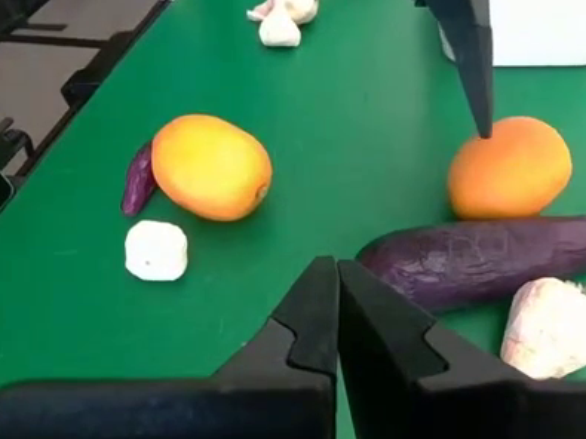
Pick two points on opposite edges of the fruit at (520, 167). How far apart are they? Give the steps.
Actual size: about 6.4 cm
Edges: (450, 167), (571, 167)
Size in pixels = 571 - 450 = 121 px
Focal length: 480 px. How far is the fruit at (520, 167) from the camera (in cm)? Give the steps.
Distance = focal length * actual size / size in pixels = 480 * 6.4 / 121 = 25.4 cm
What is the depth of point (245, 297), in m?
0.261
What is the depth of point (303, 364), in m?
0.061
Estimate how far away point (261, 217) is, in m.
0.298
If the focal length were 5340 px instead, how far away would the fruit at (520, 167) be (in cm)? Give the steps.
Distance = focal length * actual size / size in pixels = 5340 * 6.4 / 121 = 282.4 cm
